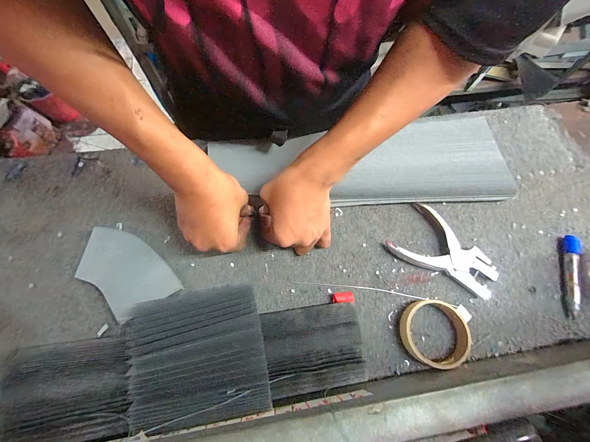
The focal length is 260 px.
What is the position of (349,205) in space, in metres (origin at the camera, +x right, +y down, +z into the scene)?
(0.089, -0.025, 0.422)

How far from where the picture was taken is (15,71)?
4.233ft

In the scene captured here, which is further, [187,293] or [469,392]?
[187,293]

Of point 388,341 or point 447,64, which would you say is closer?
point 447,64

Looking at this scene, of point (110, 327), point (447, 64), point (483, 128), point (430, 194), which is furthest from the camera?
point (483, 128)

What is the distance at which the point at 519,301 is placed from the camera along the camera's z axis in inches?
14.81

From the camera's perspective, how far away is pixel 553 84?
1181 millimetres

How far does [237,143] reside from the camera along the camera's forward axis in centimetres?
43.4

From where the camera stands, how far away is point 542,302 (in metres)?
0.376

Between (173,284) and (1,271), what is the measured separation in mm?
252

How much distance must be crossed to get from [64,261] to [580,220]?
32.53 inches

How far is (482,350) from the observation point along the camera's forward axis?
350 millimetres

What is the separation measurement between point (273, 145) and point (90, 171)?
0.309 metres

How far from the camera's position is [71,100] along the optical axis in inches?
8.82

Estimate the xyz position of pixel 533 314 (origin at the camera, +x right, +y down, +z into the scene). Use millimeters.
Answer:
(346, 135, 373)

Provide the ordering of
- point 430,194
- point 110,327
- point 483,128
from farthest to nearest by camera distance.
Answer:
point 483,128
point 430,194
point 110,327

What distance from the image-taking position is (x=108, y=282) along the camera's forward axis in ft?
1.169

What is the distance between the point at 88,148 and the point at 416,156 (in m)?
1.772

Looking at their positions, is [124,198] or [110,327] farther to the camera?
[124,198]

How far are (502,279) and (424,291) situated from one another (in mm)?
118

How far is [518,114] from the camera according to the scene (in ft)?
1.659

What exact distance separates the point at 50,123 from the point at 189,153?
5.639 ft

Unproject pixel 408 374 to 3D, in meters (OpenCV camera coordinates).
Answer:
(0.149, 0.202, 0.338)
